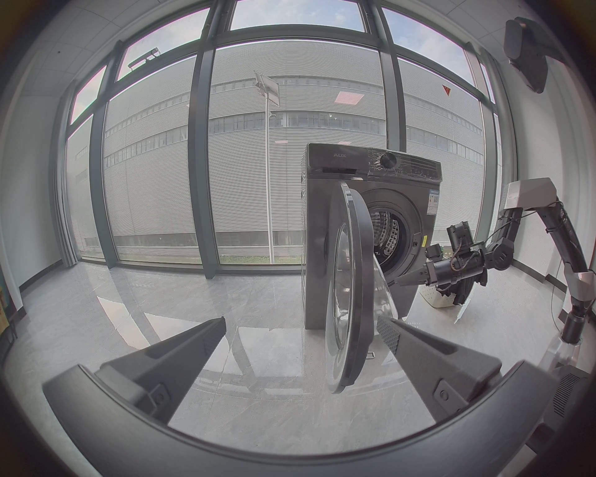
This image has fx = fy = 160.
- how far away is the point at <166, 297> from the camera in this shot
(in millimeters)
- Estimated at 911 mm.
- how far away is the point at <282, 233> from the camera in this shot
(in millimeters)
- Estimated at 1262 mm.
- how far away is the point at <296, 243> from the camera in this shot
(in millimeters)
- Estimated at 1291 mm.
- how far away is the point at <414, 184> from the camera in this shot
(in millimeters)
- Estimated at 523 mm.
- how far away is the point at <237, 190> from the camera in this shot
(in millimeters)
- Estimated at 1150 mm.
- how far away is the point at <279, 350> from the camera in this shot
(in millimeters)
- Estimated at 637 mm.
